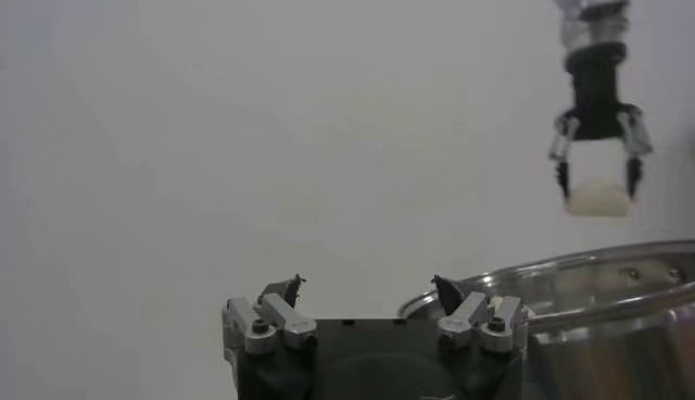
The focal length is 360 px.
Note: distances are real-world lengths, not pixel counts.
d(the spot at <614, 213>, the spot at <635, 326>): 28 cm
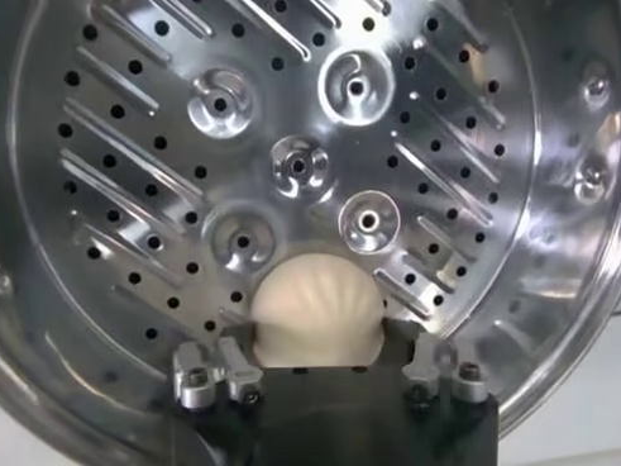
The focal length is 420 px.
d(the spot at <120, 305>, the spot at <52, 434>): 8 cm
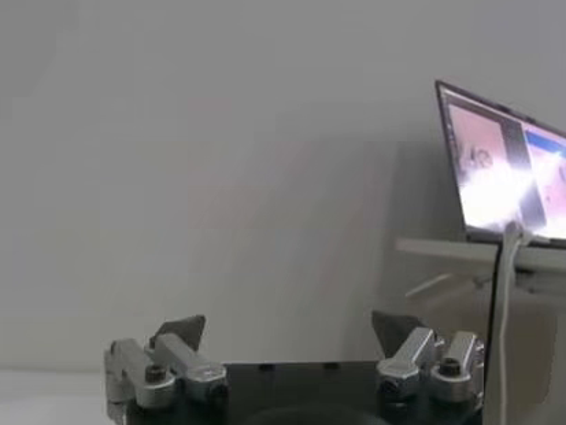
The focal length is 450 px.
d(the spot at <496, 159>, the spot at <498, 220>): 11 cm
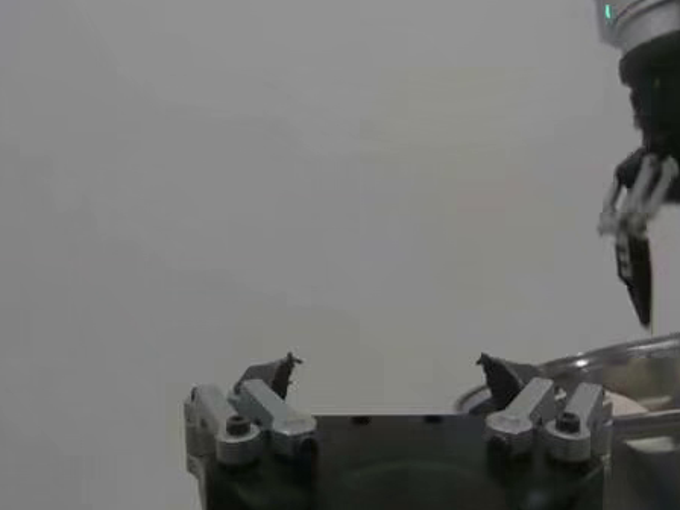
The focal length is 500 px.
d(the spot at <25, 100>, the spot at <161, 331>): 36 cm
